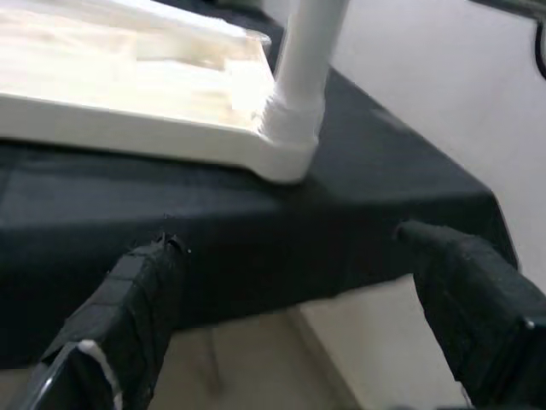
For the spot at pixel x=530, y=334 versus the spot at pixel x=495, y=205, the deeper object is the spot at pixel x=495, y=205.
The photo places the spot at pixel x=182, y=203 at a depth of 21.0 cm.
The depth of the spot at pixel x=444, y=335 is 8.0 cm.
